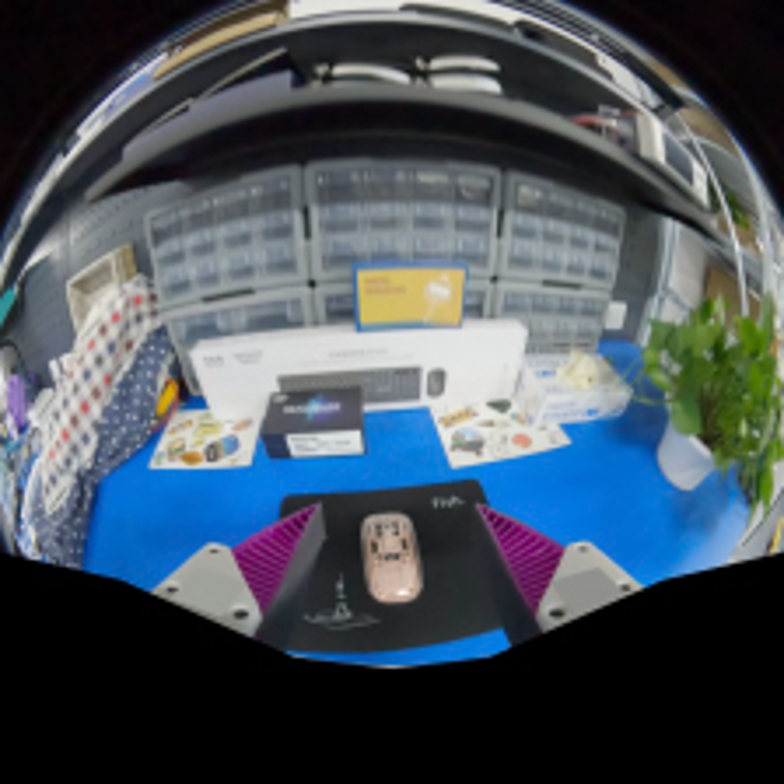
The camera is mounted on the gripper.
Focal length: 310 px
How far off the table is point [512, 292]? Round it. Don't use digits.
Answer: seven inches
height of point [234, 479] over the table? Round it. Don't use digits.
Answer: zero inches
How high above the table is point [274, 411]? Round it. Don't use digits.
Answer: two inches
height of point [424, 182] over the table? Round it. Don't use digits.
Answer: fourteen inches
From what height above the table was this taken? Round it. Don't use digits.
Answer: thirteen inches
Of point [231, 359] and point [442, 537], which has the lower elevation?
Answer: point [442, 537]
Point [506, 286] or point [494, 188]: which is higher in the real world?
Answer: point [494, 188]
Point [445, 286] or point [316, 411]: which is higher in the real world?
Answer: point [445, 286]
